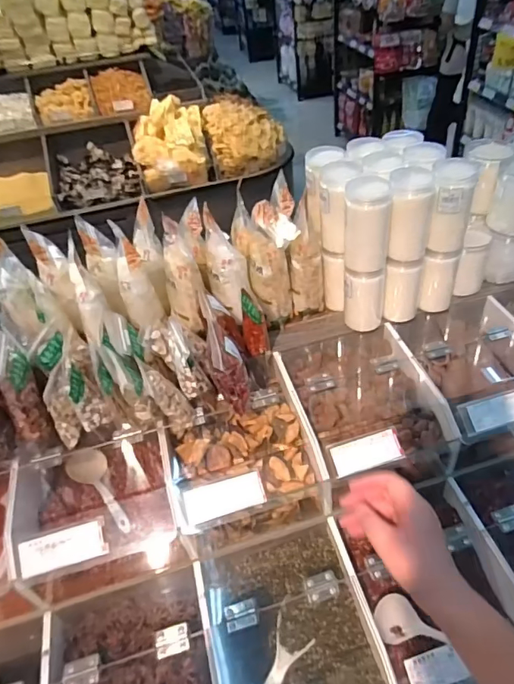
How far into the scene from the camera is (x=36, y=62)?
8.092 ft

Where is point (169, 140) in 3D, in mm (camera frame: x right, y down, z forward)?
(-396, -932, 2324)

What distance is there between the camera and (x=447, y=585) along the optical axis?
0.44 m

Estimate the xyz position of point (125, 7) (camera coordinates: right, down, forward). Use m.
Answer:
(-0.600, -1.552, 2.381)

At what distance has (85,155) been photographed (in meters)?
2.52

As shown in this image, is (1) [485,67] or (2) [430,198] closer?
(2) [430,198]

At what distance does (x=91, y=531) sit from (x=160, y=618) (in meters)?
0.17

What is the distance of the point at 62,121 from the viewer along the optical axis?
2.46 metres

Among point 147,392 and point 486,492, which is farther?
point 486,492

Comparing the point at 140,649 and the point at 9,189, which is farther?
the point at 9,189

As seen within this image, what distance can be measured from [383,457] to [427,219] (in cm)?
34.6

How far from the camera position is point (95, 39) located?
245.7cm

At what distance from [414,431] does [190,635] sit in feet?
1.32

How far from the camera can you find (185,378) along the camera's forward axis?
66.2cm

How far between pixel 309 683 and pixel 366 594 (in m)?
0.13

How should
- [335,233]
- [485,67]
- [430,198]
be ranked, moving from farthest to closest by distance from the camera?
[485,67] → [335,233] → [430,198]

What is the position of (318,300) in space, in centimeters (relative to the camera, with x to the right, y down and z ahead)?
(10.6, -7.0, 81.1)

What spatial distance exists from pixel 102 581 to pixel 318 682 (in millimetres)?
307

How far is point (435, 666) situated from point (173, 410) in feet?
1.48

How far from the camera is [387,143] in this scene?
0.75m

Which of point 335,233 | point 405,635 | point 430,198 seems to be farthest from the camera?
point 335,233

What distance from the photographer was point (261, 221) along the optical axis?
75.0 centimetres

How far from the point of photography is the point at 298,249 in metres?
0.74
